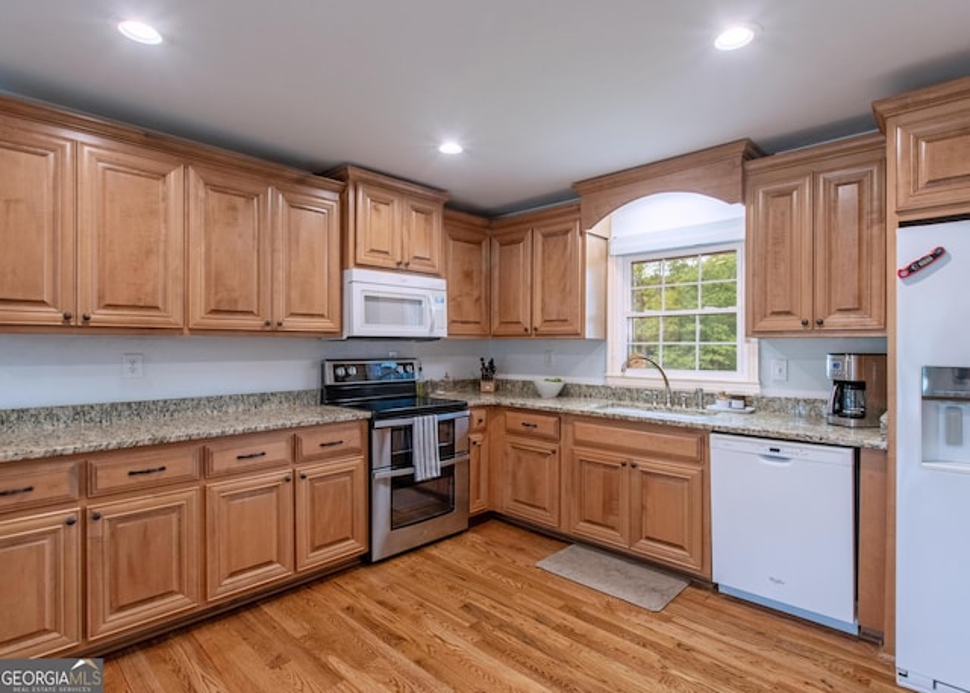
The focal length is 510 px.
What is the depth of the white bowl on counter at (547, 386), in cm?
389.6
